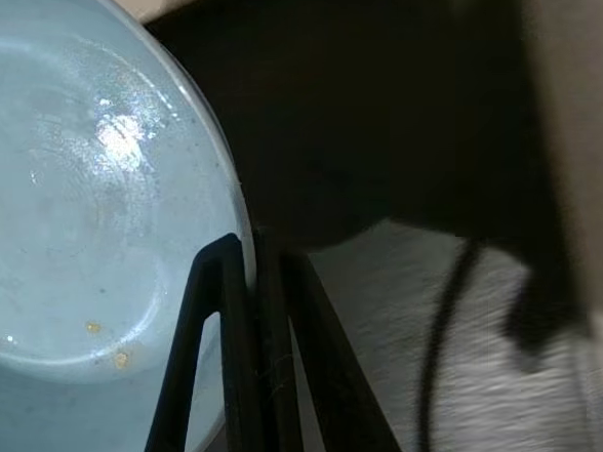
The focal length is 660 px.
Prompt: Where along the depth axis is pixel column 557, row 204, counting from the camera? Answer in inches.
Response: 9.7

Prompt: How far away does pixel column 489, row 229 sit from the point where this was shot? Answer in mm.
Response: 253

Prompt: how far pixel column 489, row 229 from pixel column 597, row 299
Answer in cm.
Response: 4.2

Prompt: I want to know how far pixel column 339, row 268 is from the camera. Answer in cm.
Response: 27.1

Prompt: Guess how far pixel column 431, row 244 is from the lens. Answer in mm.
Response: 259

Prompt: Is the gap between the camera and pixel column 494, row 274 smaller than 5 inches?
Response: No

